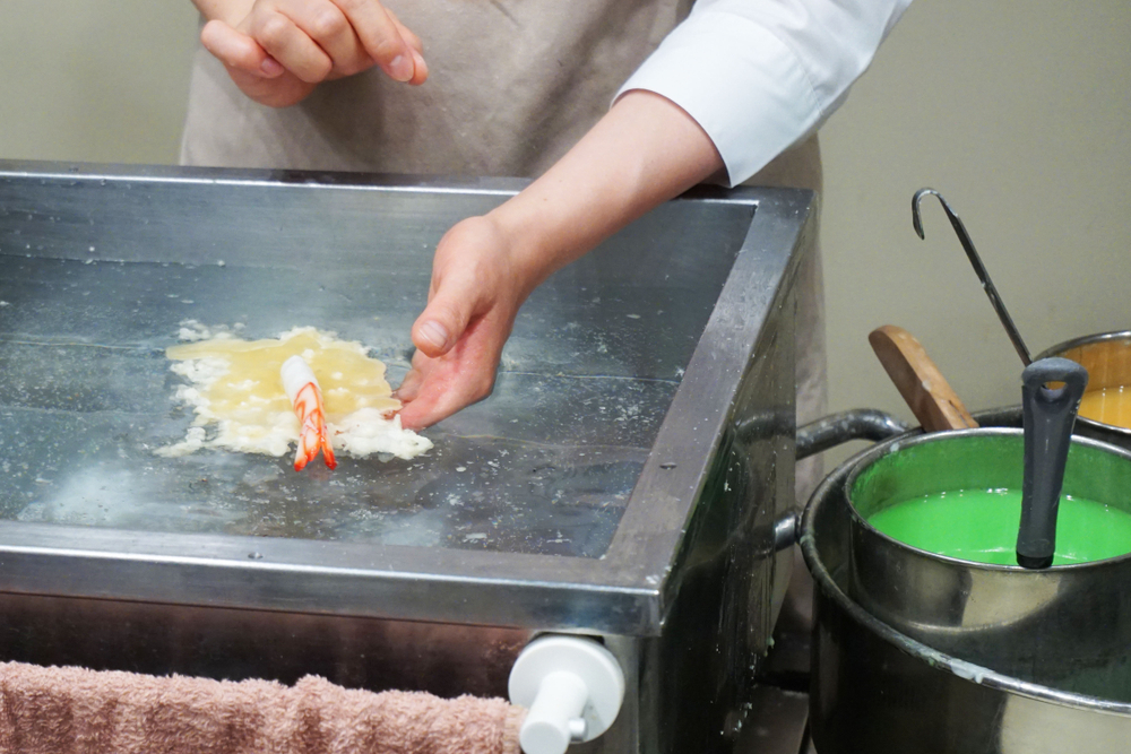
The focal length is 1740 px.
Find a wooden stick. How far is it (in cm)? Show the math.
Position in the image: (920, 380)
Endpoints: (879, 328), (958, 429)
Span in the image = √((958 - 879)² + (429 - 328)²) = 128 px
Actual span ≈ 10.4 cm
Distance = focal length · actual span / span in the image = 1740 · 10.4 / 128 = 141.4 cm
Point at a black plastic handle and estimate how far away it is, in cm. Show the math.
Position in the image: (1046, 453)
Endpoints: (1033, 566), (1055, 358)
Span in the image = √((1055 - 1033)² + (566 - 358)²) = 209 px
Actual span ≈ 13.4 cm
Distance = focal length · actual span / span in the image = 1740 · 13.4 / 209 = 111.6 cm
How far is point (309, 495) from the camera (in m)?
1.211
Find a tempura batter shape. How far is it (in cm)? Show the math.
Position in the image: (266, 404)
Endpoints: (171, 367), (431, 444)
Span in the image = √((431 - 171)² + (444 - 367)²) = 271 px
Actual span ≈ 21.0 cm
Distance = focal length · actual span / span in the image = 1740 · 21.0 / 271 = 134.8 cm
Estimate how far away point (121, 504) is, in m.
1.208
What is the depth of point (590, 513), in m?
1.168
